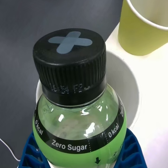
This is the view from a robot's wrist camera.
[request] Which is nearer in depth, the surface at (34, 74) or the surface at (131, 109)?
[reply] surface at (131, 109)
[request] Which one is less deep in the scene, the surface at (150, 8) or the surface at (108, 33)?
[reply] surface at (150, 8)
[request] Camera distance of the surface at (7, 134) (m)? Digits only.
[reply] 1.24
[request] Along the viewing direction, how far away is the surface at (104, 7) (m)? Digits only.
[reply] 1.36
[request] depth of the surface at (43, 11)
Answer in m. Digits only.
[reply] 1.39
